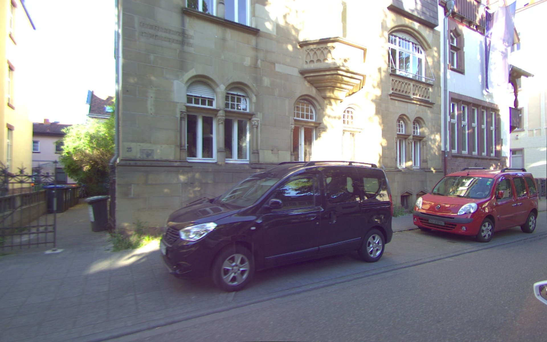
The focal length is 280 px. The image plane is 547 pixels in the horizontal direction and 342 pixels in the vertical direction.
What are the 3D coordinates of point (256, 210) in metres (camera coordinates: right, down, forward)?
(-0.27, 0.52, 4.07)

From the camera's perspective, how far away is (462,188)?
354 inches

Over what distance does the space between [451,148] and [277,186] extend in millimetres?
12797

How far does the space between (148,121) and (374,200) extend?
517 cm

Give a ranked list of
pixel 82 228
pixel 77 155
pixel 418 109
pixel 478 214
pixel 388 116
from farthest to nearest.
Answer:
pixel 77 155, pixel 418 109, pixel 388 116, pixel 82 228, pixel 478 214

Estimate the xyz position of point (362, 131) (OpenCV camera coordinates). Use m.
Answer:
(3.11, -1.42, 10.01)

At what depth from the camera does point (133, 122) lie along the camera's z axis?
629cm

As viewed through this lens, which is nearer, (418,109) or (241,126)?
(241,126)

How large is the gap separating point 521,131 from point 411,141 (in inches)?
998

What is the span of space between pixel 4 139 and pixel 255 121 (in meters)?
15.4

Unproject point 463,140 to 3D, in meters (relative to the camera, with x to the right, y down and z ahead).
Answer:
(9.59, -1.62, 14.30)

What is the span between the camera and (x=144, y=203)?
6.24 meters

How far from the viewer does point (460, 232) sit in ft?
23.0

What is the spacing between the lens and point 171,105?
663cm

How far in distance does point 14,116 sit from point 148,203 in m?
16.5

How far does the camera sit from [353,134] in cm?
1034

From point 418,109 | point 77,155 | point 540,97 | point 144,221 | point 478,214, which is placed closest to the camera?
point 144,221

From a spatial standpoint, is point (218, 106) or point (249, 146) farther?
point (249, 146)

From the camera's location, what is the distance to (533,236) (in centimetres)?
778

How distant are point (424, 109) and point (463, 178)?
5064mm

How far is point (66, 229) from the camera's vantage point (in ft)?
25.7

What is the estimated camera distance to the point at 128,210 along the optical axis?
19.9 ft
